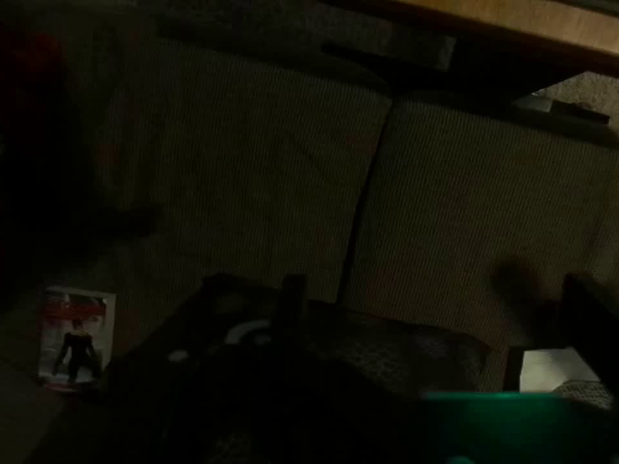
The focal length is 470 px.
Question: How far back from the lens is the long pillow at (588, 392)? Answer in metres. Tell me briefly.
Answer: Roughly 0.729 m.

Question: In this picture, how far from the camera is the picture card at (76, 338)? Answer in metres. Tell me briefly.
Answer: It's roughly 0.854 m from the lens.

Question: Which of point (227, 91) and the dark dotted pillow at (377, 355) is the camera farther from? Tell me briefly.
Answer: Probably point (227, 91).

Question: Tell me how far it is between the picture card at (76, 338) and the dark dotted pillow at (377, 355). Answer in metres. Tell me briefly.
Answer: I get 0.547 m.

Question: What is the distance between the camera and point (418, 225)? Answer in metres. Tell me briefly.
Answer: Maybe 0.725 m.

